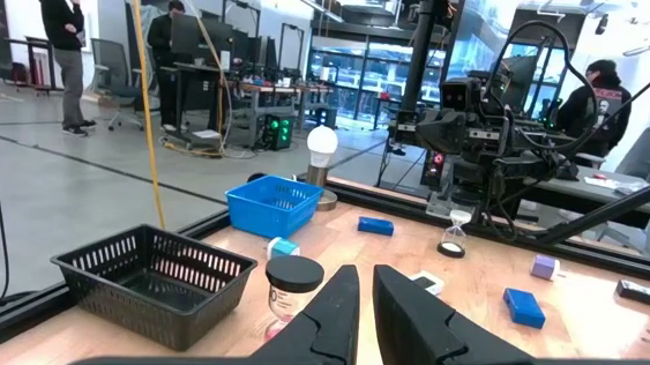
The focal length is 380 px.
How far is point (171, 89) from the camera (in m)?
3.724
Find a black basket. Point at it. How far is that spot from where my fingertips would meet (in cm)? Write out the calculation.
Where the fingertips would meet: at (362, 278), depth ~ 11.0 cm
Black basket: at (158, 282), depth ~ 41.2 cm
Ahead = object depth - fingertip depth = 41.2 - 11.0 = 30.2 cm
Right of the fingertips ~ -19.6 cm
Down from the fingertips ~ 5.8 cm
Total distance = sqrt(ahead**2 + right**2 + down**2) = sqrt(30.2**2 + (-19.6)**2 + 5.8**2) = 36.5 cm
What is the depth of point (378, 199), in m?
0.793
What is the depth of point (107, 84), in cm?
409.4
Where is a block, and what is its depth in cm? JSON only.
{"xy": [525, 312], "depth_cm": 44.2}
